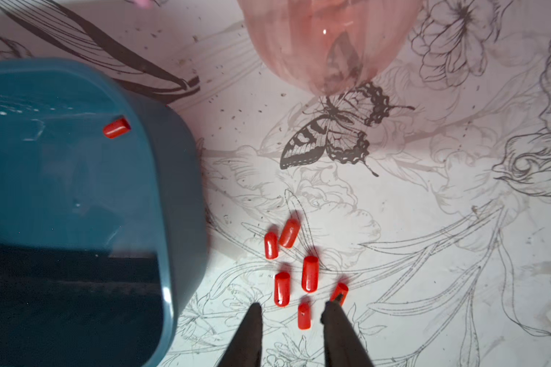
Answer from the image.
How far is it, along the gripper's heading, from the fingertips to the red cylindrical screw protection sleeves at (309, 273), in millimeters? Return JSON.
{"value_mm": 64}
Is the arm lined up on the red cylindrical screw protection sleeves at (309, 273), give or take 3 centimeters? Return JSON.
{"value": false}
